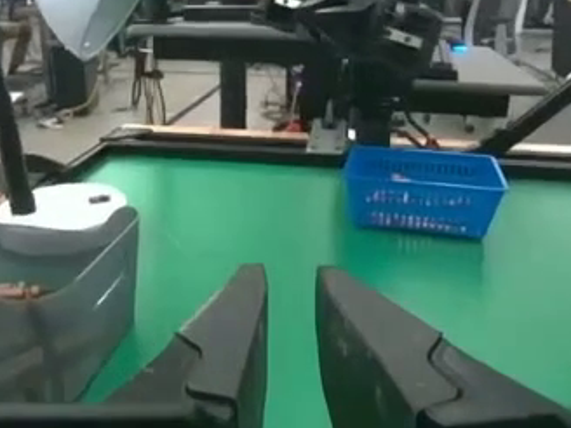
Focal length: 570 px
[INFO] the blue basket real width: 14.0 cm.
